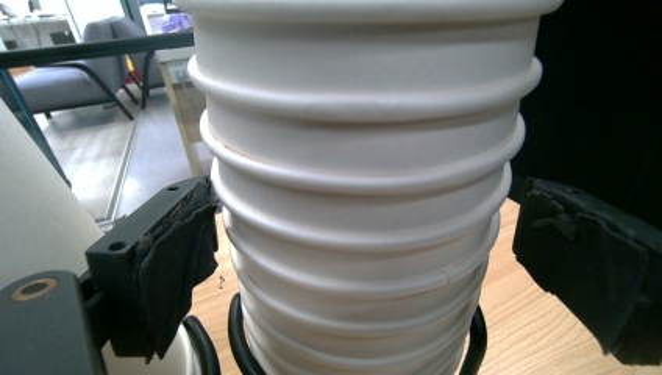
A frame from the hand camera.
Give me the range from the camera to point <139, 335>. 6.7 cm
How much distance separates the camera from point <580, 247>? 7.5 cm
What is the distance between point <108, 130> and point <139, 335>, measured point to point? 316.9 cm
